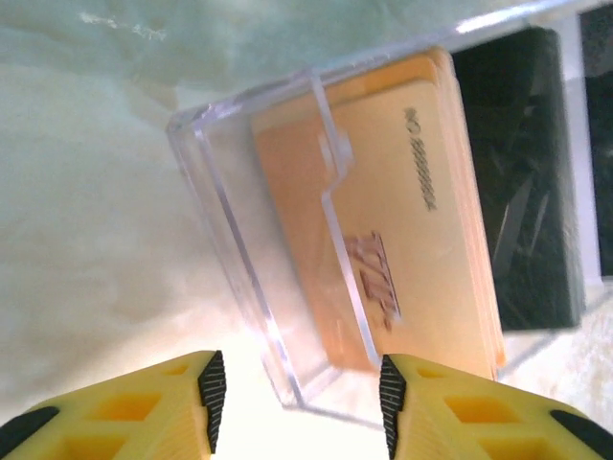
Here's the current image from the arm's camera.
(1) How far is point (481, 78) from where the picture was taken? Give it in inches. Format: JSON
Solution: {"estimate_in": 3.9}
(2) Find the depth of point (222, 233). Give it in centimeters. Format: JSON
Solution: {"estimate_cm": 11.8}
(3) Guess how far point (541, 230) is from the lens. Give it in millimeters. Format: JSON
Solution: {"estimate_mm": 103}
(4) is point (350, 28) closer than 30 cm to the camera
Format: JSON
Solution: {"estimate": true}
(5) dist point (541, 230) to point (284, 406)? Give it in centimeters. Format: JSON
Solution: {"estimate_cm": 10.2}
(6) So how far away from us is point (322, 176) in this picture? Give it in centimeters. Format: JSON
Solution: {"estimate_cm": 10.6}
